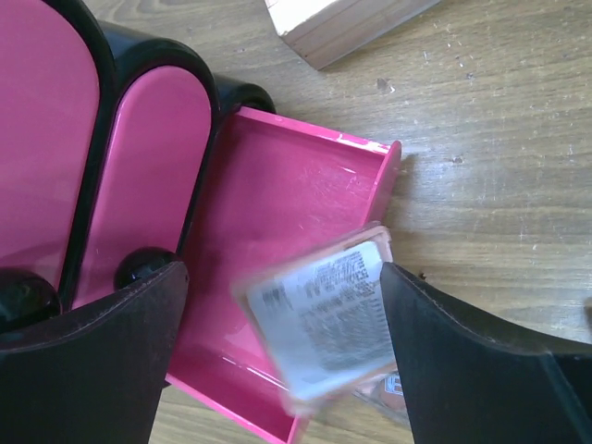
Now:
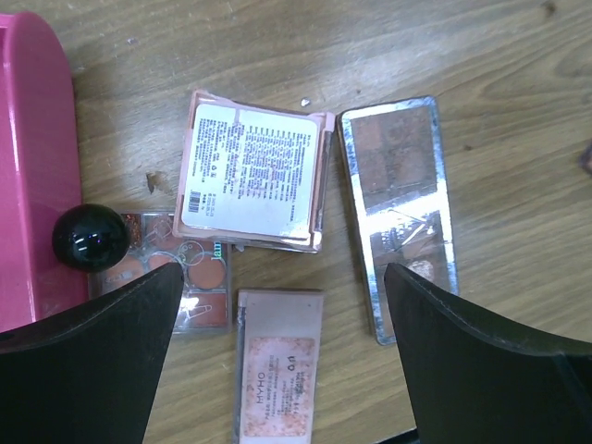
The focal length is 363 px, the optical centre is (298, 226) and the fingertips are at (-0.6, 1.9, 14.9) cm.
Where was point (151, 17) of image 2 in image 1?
[483, 142]
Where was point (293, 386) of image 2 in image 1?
out of view
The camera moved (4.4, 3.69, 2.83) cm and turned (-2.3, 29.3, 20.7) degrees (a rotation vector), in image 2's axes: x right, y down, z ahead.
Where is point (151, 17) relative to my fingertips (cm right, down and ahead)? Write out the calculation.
Match in image 1: (483, 142)
Lens distortion: small
Corrected for the turn = (483, 142) rotated by (2.3, -29.3, -20.7) degrees = (248, 111)
Parallax in x = 248 - 151 = 97 px
Pixels from centre = 248 - 298 = -50 px
Depth = (focal length · move right - pixels from centre · move ahead) / parallax = (363 · 4.4 - (-50) · 2.83) / 97 = (1597.2 - (-141.5)) / 97 = 1738.7 / 97 = 17.9 cm
Right of the camera ≈ -7.3 cm
Down from the camera ≈ -10.5 cm
Offset = (right, down, depth) - fingertips = (-7.3, -10.5, 17.9) - (-0.6, 1.9, 14.9) = (-6.7, -12.4, 3.0) cm
Between the fingers? no
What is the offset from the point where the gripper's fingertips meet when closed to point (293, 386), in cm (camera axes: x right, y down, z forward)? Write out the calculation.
Match in image 1: out of view, so can't triangulate
Depth by eye ≈ 20.0 cm
Right of the camera = (x - centre x) · depth / focal length = (293 - 298) · 20.0 / 363 = -0.3 cm
Down from the camera = (y - centre y) · depth / focal length = (386 - 226) · 20.0 / 363 = 8.8 cm
Offset = (right, down, depth) - fingertips = (-0.3, 8.8, 20.0) - (-0.6, 1.9, 14.9) = (0.3, 6.9, 5.1) cm
Between the fingers? no
